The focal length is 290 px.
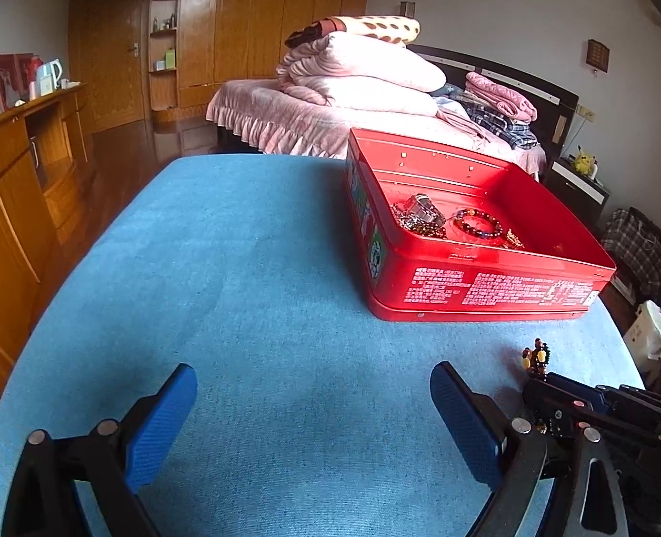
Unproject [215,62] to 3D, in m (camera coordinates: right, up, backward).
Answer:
(-1.175, 2.224, -2.369)

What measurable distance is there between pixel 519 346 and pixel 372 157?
10.46 inches

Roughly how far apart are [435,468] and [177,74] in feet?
11.261

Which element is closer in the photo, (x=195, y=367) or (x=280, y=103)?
(x=195, y=367)

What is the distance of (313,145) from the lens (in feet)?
3.138

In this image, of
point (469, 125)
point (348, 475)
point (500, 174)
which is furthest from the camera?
point (469, 125)

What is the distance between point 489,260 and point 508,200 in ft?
0.888

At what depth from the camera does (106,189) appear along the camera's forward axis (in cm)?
135.9

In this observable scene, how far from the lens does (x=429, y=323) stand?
193 millimetres

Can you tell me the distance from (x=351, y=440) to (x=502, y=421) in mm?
85

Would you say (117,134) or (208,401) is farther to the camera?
(117,134)

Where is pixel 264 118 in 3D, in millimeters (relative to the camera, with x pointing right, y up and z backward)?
(-307, 722, -1244)

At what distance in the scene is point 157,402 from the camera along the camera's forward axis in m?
0.071

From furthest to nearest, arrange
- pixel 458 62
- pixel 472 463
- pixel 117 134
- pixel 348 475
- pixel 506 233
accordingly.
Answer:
pixel 117 134
pixel 458 62
pixel 506 233
pixel 348 475
pixel 472 463

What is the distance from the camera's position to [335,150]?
88.5cm

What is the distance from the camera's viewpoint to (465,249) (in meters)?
0.152

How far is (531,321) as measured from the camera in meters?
0.207

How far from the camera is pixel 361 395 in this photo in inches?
5.85

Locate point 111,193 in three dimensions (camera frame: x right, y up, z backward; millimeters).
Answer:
(-1264, 455, -1318)

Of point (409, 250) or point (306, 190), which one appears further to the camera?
point (306, 190)

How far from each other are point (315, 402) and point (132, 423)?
99 mm

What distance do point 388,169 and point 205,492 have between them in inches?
14.42

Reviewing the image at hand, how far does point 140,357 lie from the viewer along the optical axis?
0.468 ft
